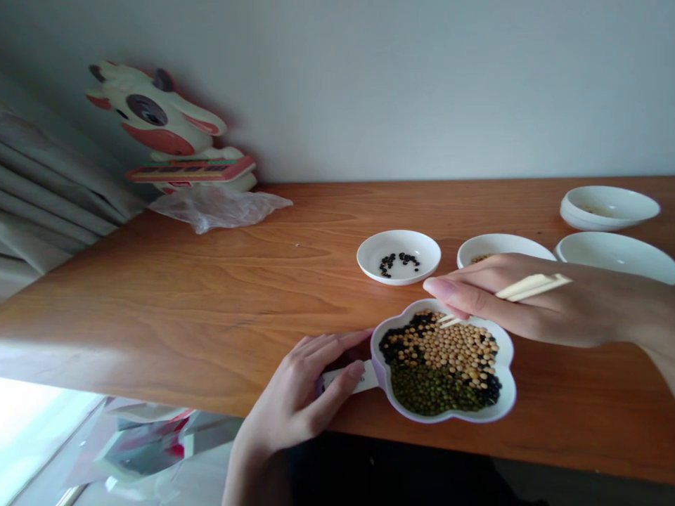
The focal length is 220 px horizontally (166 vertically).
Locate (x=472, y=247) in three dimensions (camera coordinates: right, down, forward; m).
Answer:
(0.183, -0.011, 0.267)

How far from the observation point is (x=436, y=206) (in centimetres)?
43.3

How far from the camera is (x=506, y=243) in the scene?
0.255 m

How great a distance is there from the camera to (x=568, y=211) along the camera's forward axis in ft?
0.959

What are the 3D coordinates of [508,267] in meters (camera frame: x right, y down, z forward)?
(0.110, 0.012, 0.121)

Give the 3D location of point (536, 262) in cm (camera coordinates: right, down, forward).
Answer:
(13.1, 0.8, 12.1)

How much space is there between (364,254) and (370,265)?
1.05 inches

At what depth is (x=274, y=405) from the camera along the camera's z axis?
20.2cm

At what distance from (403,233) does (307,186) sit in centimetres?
40.0

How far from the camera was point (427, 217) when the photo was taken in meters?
0.411

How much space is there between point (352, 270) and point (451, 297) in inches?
9.44

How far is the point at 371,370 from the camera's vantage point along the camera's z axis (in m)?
0.213

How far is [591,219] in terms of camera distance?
0.904 feet

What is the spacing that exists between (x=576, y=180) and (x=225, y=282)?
0.762 metres

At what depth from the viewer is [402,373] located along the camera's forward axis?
0.712ft

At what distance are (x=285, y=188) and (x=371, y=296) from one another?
47.9 cm

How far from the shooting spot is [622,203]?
0.270 m

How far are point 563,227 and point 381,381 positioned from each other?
43.9 centimetres
